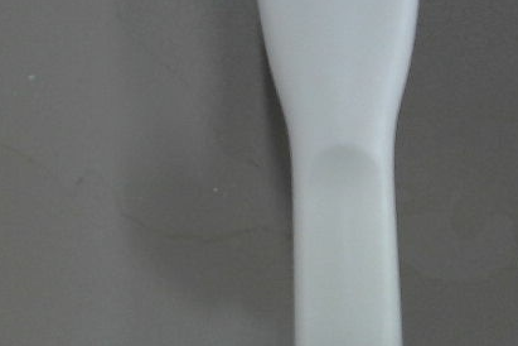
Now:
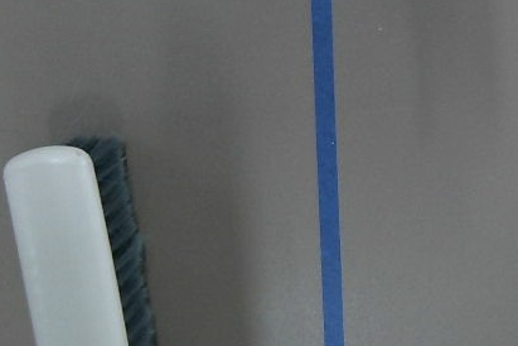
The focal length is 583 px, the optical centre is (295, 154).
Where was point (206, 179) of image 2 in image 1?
out of view
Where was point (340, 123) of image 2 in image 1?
out of view
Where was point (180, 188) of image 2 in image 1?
out of view
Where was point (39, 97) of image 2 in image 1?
out of view
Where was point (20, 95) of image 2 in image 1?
out of view
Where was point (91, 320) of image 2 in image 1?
out of view
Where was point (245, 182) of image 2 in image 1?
out of view
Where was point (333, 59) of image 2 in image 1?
out of view
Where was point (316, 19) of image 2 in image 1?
out of view
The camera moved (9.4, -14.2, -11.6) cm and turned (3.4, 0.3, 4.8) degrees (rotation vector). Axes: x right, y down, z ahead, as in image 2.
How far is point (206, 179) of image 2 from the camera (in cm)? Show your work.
Same point in image 1: out of view, so can't triangulate
Estimated depth ≈ 29.1 cm
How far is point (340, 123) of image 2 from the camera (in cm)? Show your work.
Same point in image 1: out of view, so can't triangulate
Estimated depth ≈ 28.6 cm
